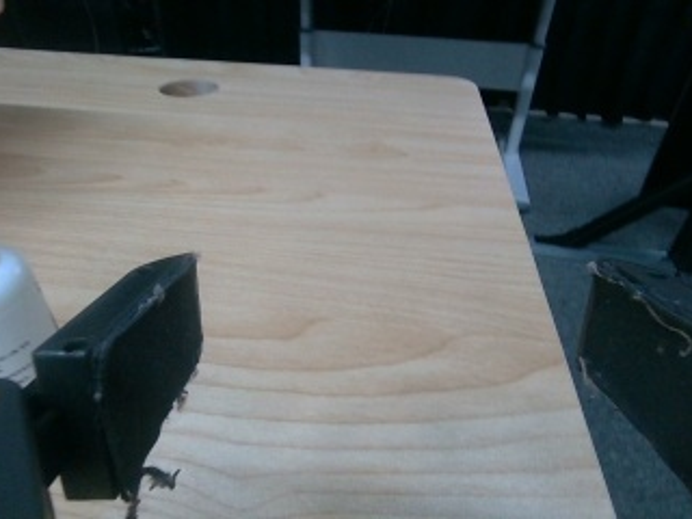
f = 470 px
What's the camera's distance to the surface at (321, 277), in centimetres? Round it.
~21 centimetres.
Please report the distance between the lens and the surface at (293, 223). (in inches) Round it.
~9 inches.
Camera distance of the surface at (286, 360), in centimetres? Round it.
~17 centimetres.
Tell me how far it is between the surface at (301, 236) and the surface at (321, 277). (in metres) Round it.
~0.03 metres.
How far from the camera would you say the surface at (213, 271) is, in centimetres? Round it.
~21 centimetres.
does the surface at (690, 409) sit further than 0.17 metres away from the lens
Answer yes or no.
No.
